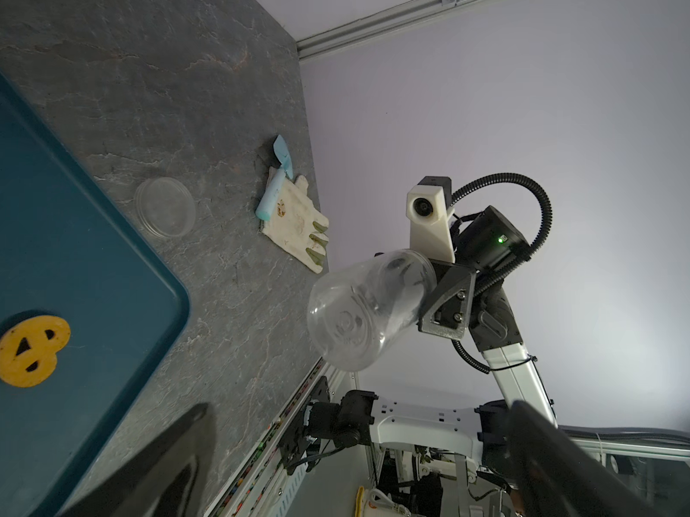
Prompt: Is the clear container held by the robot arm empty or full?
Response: The clear container looks empty.

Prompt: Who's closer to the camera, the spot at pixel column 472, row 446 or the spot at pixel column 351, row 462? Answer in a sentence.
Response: Of the spot at pixel column 472, row 446 and the spot at pixel column 351, row 462, the lower depth value goes to the spot at pixel column 472, row 446.

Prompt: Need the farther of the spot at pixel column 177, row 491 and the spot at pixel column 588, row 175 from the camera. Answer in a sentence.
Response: Of the spot at pixel column 177, row 491 and the spot at pixel column 588, row 175, the more remote from the camera is the spot at pixel column 588, row 175.

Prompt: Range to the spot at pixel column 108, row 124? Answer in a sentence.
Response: The spot at pixel column 108, row 124 has a depth from the camera of 28.6 centimetres.

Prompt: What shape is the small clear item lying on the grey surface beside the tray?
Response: Round, like a disc

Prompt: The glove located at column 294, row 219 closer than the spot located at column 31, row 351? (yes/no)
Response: No

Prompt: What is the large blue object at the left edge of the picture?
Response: It is a blue tray with a raised rim and rounded corners.

